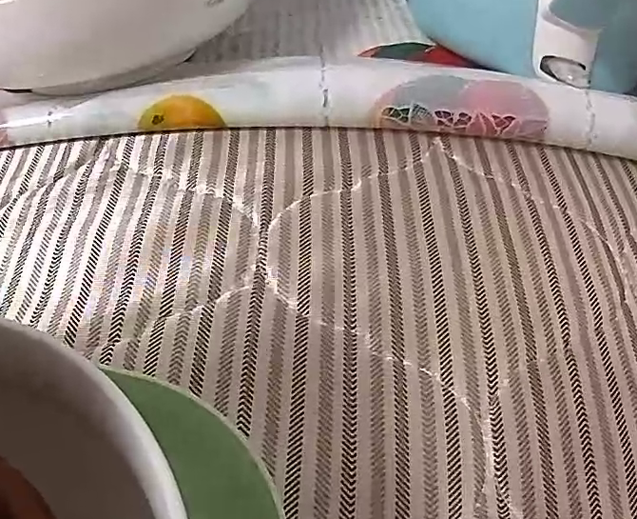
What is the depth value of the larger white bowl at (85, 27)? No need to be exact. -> ~9 in
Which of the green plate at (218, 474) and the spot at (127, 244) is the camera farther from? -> the spot at (127, 244)
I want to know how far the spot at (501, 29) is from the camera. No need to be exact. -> ~11 in
